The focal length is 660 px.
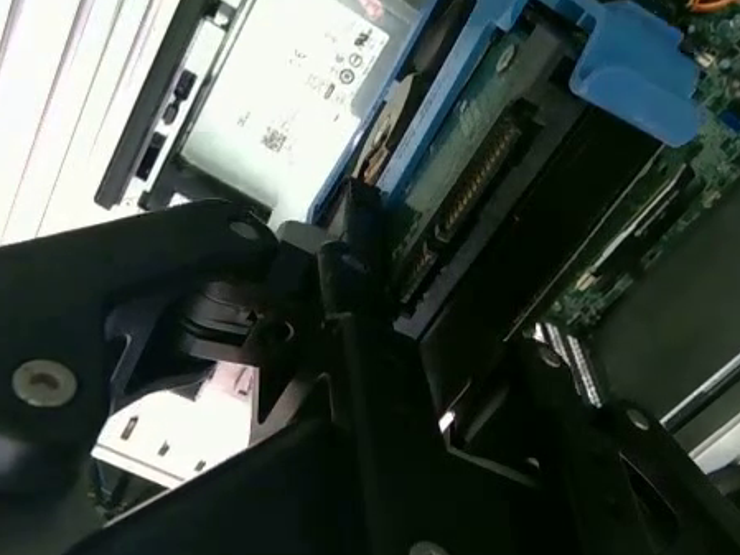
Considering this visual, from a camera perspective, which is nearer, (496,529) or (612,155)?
(496,529)

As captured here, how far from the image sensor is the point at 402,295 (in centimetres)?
12.4

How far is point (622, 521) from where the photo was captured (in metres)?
0.082

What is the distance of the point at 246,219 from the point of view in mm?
113

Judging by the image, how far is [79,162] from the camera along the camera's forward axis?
498 millimetres

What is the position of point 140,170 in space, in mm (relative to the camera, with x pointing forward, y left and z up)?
(313, 109, 51)

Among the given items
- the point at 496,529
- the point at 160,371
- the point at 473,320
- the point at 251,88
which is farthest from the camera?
the point at 251,88

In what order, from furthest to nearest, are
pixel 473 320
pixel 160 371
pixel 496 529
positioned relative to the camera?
pixel 473 320
pixel 160 371
pixel 496 529

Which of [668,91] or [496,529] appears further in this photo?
[668,91]

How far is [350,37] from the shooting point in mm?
288

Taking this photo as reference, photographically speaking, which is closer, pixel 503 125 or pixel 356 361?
pixel 356 361

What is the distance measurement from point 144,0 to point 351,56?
0.221 metres

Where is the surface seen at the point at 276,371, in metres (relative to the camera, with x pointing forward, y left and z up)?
(0.111, 0.016, -0.016)

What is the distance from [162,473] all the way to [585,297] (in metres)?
0.454

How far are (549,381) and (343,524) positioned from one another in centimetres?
5.7

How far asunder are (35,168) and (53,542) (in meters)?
0.506

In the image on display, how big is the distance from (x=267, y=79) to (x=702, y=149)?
31.5 cm

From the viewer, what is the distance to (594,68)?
0.100m

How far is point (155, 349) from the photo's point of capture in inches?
3.97

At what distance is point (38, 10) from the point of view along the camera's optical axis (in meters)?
0.443

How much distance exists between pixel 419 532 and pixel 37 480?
3.9 centimetres

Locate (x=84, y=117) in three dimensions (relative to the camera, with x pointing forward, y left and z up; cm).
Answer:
(48.0, 20.9, 11.7)

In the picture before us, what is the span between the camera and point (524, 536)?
8.0cm
